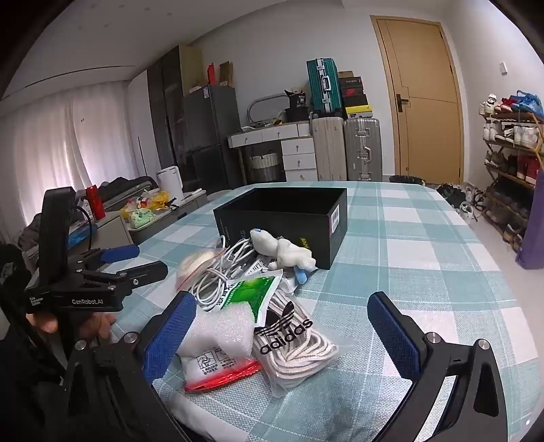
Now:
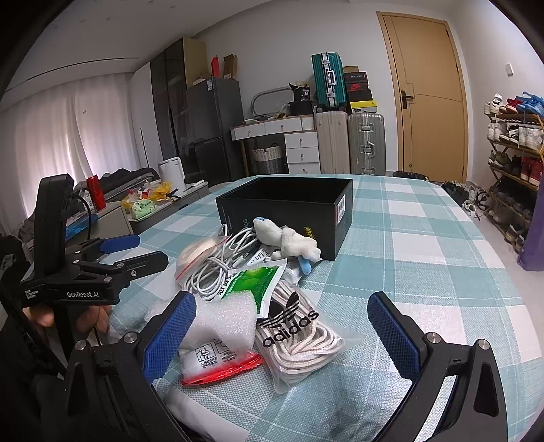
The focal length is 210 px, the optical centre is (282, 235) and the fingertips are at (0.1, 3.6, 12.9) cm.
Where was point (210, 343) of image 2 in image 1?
[210, 351]
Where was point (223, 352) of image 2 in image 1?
[223, 359]
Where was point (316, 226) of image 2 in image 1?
[310, 236]
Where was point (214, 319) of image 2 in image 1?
[214, 329]
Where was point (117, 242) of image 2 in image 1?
[117, 252]
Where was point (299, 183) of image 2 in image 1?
[294, 194]
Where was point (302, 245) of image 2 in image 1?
[297, 256]
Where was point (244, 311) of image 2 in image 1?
[242, 321]
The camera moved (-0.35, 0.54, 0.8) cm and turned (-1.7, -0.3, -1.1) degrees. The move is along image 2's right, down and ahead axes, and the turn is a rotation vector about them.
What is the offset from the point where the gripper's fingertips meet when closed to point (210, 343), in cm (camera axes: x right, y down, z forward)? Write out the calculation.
Same point in image 1: (210, 351)
Lens distortion: too large to triangulate
Depth: about 13.5 cm
Right of the camera: about -5.4 cm
Down from the camera: about 8.1 cm
From the fingertips = (right, down, depth) - fingertips = (-5.4, 8.1, 13.5) - (0.1, 3.6, 12.9) = (-5.5, 4.5, 0.6) cm
If I closed now, would that point be between the fingertips? no
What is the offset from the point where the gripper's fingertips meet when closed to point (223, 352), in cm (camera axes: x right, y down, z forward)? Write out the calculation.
Same point in image 1: (223, 359)
Lens distortion: too large to triangulate
Depth: about 12.8 cm
Right of the camera: about -4.2 cm
Down from the camera: about 8.3 cm
From the fingertips = (right, down, depth) - fingertips = (-4.2, 8.3, 12.8) - (0.1, 3.6, 12.9) = (-4.3, 4.7, -0.1) cm
If I closed now, would that point be between the fingertips? no
